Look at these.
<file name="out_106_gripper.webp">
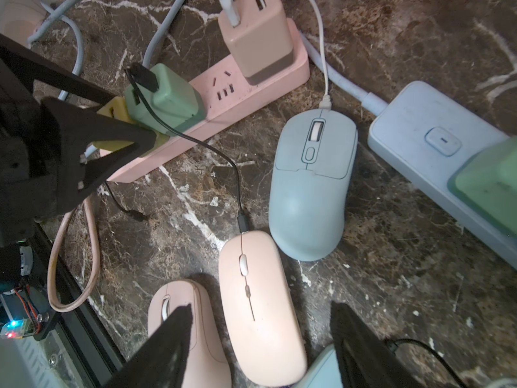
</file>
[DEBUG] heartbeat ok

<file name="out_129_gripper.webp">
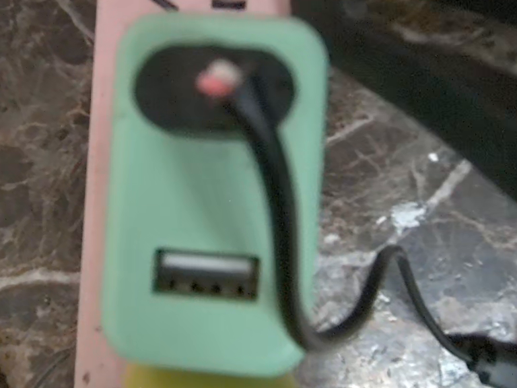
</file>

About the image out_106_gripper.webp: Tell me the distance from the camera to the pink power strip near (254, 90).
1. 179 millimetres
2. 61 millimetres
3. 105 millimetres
1. 179 millimetres
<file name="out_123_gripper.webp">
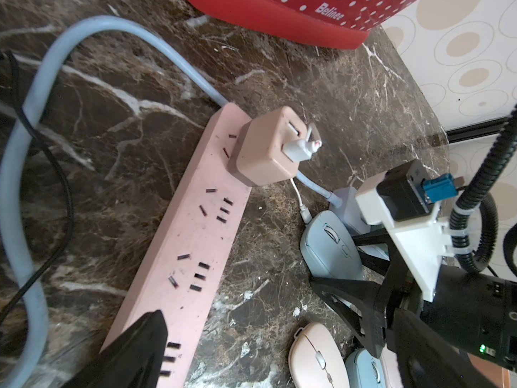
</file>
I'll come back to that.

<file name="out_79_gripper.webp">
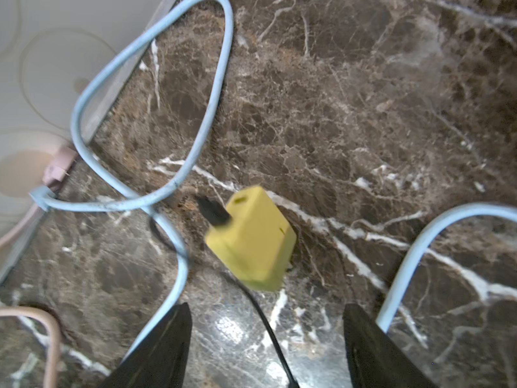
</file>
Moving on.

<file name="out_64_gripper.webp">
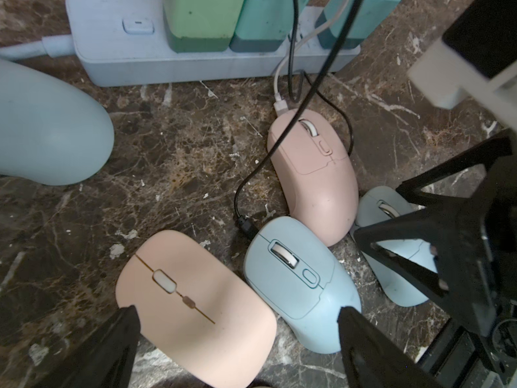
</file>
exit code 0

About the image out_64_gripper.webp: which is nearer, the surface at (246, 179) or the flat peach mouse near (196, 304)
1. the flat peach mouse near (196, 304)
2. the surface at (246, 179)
1. the flat peach mouse near (196, 304)
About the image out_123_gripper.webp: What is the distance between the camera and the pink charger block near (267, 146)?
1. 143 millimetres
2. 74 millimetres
1. 143 millimetres
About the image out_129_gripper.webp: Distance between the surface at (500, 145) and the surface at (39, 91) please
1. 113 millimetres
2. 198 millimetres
1. 113 millimetres
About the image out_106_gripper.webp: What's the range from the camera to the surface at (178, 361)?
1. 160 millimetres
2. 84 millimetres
2. 84 millimetres
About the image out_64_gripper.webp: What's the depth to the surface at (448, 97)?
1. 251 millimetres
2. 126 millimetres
2. 126 millimetres
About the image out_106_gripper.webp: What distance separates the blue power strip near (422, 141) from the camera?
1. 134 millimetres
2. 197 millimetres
1. 134 millimetres
